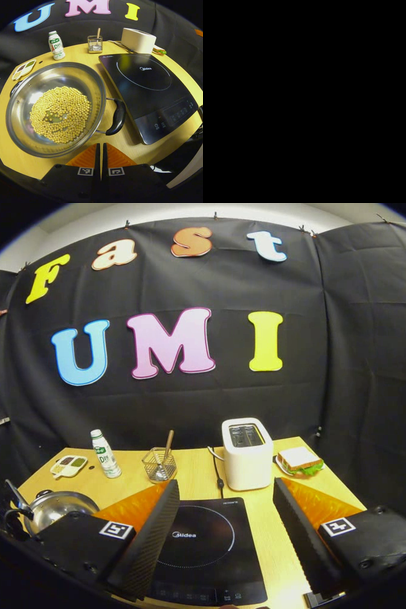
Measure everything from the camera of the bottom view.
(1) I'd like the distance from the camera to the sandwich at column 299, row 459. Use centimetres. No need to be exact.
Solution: ~55 centimetres.
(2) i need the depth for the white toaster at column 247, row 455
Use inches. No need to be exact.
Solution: ~18 inches.
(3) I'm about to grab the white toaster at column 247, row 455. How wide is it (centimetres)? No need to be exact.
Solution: ~13 centimetres.
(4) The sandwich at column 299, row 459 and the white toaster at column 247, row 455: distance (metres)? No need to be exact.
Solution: ~0.21 metres.
